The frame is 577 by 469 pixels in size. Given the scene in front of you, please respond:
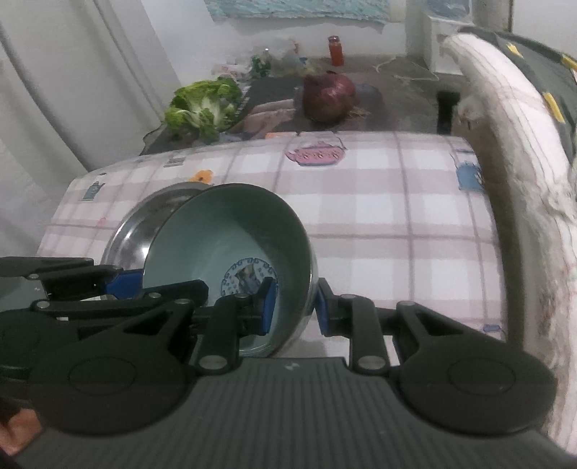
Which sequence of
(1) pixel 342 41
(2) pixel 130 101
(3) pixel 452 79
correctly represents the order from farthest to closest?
(1) pixel 342 41
(2) pixel 130 101
(3) pixel 452 79

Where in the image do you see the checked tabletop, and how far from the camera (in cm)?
(378, 202), 26.5 cm

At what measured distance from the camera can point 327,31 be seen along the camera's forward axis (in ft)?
4.714

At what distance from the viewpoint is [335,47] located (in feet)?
4.567

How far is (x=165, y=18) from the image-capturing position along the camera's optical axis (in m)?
1.119

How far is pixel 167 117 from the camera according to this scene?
49.8cm

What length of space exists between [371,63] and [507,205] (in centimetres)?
157.5

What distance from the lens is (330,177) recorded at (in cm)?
30.0

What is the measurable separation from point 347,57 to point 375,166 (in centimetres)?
163.0

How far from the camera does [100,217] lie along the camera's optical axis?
37.2 cm

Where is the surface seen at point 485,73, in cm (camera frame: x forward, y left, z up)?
(26.3, -27.4, 20.9)

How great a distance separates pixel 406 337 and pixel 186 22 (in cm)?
193.0

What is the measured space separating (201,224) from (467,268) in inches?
8.79

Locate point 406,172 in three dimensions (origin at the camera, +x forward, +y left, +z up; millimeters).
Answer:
(280, -128, 55)

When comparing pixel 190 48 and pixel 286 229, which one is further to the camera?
pixel 190 48

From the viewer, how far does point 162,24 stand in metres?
1.114

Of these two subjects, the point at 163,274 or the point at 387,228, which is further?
the point at 387,228

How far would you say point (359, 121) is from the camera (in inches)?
16.86
